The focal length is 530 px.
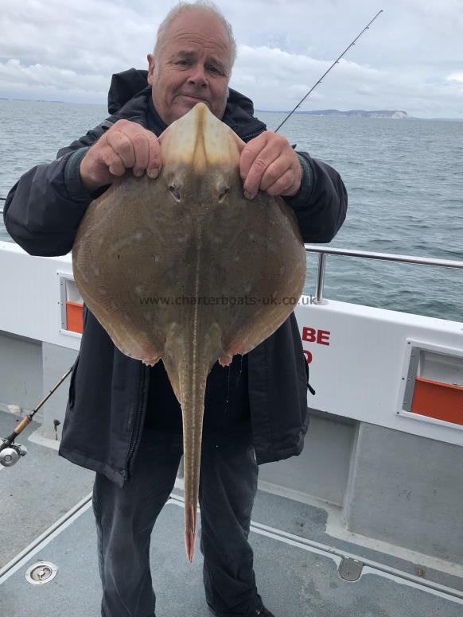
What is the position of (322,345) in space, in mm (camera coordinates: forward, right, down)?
(2942, 509, 206)

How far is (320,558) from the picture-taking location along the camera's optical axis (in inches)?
113

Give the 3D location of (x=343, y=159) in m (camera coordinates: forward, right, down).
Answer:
(9.61, 2.05, -2.74)

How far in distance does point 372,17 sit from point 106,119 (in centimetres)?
154

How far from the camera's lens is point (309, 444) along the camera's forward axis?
328 centimetres

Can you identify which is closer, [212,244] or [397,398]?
[212,244]

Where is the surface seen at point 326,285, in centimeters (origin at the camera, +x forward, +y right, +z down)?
(491, 89, -21)

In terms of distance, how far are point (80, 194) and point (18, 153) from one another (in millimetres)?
8815

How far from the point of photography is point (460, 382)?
2.74 metres

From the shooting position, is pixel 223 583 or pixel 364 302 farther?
pixel 364 302

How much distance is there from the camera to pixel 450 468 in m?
2.77

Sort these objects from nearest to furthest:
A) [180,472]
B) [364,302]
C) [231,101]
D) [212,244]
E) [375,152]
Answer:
[212,244], [231,101], [180,472], [364,302], [375,152]

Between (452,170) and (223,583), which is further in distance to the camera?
(452,170)

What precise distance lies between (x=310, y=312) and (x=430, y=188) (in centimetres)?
291

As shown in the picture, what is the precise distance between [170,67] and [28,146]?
8.50 meters

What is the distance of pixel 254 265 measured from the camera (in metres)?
1.33

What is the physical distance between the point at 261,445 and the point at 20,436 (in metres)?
2.71

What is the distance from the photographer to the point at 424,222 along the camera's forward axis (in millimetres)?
4789

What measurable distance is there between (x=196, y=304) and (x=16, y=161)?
8.49 metres

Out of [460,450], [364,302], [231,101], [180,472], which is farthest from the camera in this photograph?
[364,302]

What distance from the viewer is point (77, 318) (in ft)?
11.4

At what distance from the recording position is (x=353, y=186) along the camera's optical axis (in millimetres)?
7007

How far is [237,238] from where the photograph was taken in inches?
50.8
